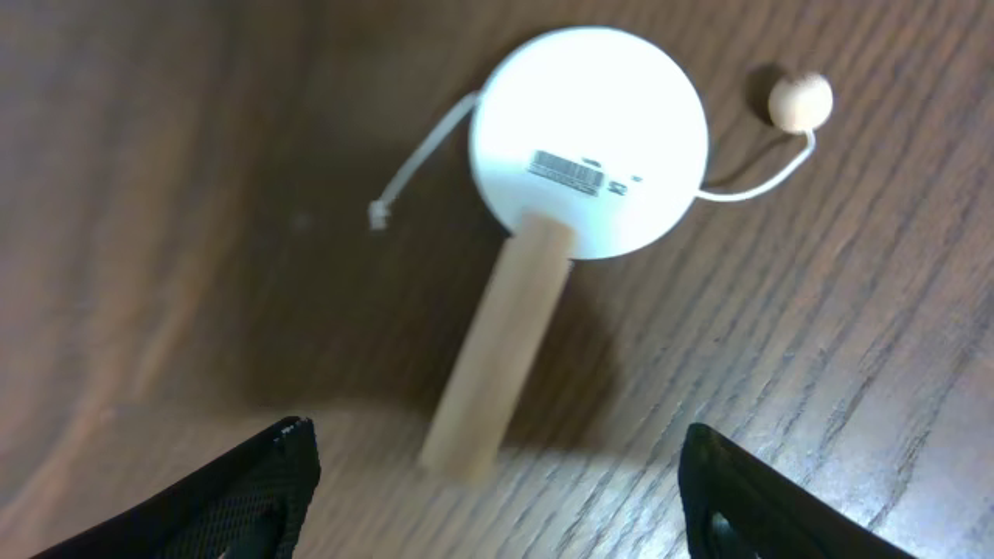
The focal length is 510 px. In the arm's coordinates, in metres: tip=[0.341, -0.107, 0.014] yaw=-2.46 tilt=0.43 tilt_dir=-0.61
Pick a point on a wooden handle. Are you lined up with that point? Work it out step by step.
Wooden handle: pixel (503, 345)
Going straight down, the gripper lands at: (502, 429)
Error right in the picture ≈ 0.000 m
Error up in the picture ≈ 0.019 m
Picture right, in the arm's axes = (cos(yaw), sin(yaw)) = (cos(-2.46), sin(-2.46)) = (-0.777, -0.630)
Picture up, in the arm's axes = (-sin(yaw), cos(yaw)) = (0.630, -0.777)
Move = error right · picture right + error up · picture up = 0.000 · (-0.777, -0.630) + 0.019 · (0.630, -0.777) = (0.012, -0.015) m
Target = tip + move = (0.341, -0.107) + (0.012, -0.015) = (0.353, -0.122) m
Distance to move = √(0.012² + (-0.015)²) = 0.019 m
Lined up (within 0.02 m)? 0.019 < 0.02, so yes
